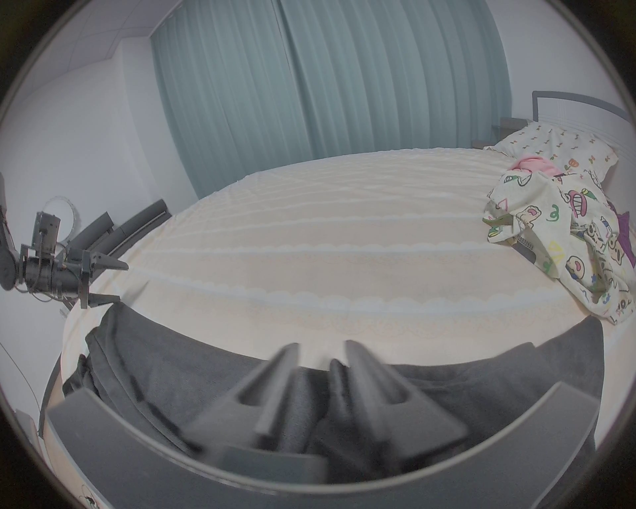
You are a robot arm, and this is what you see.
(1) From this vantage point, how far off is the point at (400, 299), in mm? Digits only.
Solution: 130
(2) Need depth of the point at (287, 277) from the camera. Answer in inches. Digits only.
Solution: 7.2
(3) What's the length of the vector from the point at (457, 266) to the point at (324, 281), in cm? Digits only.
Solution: 13.3
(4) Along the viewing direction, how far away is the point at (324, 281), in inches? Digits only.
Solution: 6.5
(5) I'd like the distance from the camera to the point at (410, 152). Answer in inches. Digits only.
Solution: 27.0
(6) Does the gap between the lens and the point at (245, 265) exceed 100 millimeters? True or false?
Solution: true
